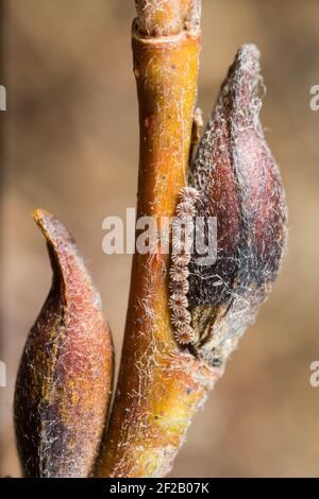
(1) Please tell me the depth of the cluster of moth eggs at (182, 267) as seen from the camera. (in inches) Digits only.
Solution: 1.4
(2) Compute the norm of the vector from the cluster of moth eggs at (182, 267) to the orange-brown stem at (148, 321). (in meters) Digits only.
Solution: 0.002
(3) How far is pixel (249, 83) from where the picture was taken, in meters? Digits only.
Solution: 0.036
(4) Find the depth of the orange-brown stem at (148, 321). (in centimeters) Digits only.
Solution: 3.6
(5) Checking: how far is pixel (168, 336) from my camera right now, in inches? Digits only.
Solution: 1.4
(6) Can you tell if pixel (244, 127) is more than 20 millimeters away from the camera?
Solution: Yep.
